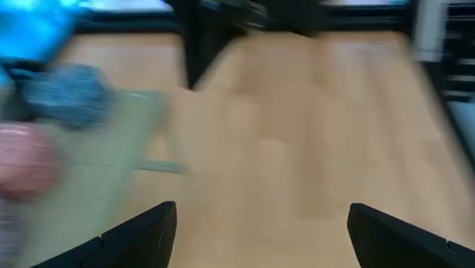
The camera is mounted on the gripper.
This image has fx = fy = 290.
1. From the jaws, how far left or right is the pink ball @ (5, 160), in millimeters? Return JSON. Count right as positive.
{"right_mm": -181}
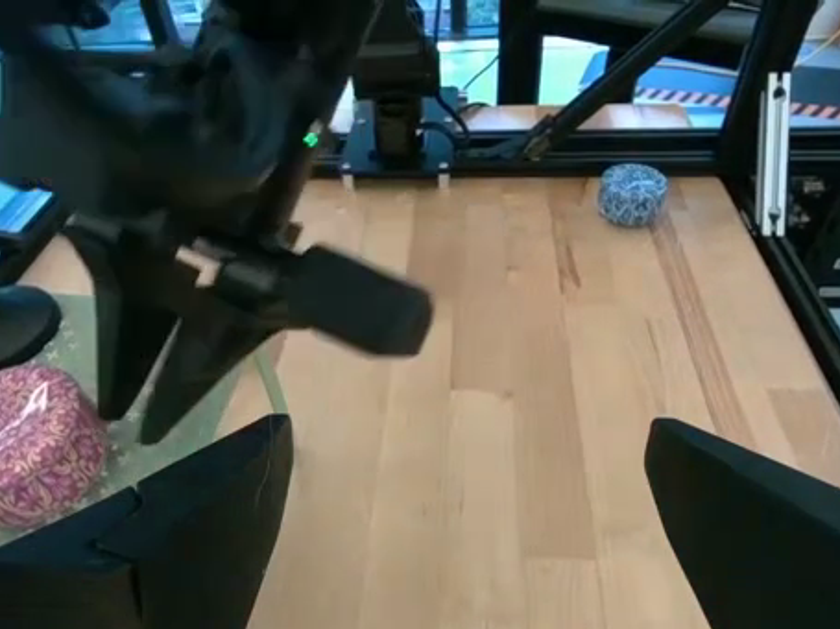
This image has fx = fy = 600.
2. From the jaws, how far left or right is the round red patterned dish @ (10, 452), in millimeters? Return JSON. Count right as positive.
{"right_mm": -166}
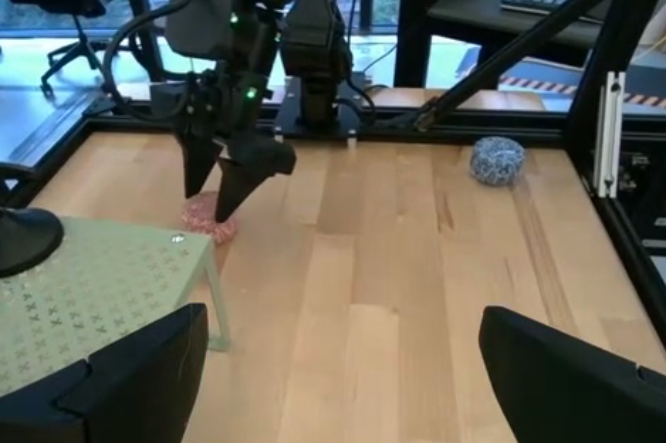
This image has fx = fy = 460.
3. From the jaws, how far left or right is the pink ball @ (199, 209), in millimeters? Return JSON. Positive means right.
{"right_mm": -125}
